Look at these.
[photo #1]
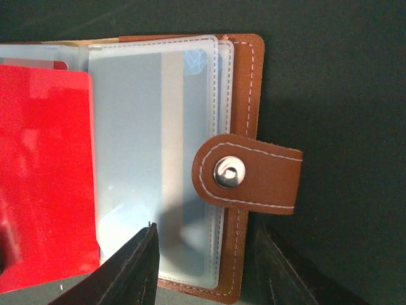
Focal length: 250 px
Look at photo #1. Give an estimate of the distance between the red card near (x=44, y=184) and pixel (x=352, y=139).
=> 115 millimeters
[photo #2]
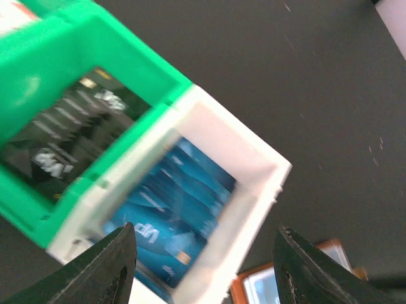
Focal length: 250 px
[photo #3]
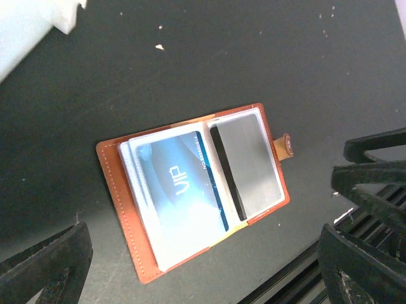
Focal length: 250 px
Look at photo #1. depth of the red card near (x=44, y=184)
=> 95 millimeters
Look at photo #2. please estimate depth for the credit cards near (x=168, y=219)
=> 241 millimeters
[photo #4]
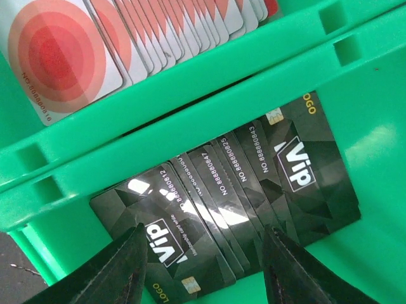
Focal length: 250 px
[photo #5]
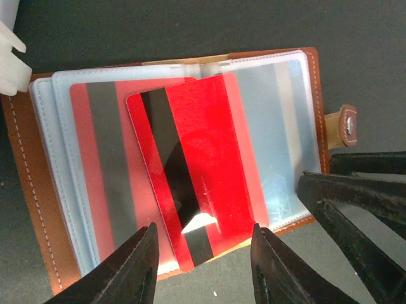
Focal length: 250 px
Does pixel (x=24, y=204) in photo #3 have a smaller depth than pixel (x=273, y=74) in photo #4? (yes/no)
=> no
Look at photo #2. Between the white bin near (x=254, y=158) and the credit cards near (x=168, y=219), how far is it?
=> 103 millimeters
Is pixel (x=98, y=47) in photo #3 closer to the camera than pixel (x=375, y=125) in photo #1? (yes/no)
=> no
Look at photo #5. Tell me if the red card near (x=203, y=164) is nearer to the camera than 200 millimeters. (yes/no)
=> yes
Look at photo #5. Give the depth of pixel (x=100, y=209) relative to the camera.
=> 104 millimeters
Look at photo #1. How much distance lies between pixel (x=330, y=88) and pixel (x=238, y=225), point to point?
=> 60 millimeters
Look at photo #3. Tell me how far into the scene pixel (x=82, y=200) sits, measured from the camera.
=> 161 millimeters
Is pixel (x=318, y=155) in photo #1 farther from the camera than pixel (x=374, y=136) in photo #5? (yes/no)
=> no
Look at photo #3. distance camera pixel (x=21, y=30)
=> 137 millimeters
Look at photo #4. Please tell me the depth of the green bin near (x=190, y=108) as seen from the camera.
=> 65 millimeters
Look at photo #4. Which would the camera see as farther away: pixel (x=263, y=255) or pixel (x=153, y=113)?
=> pixel (x=263, y=255)
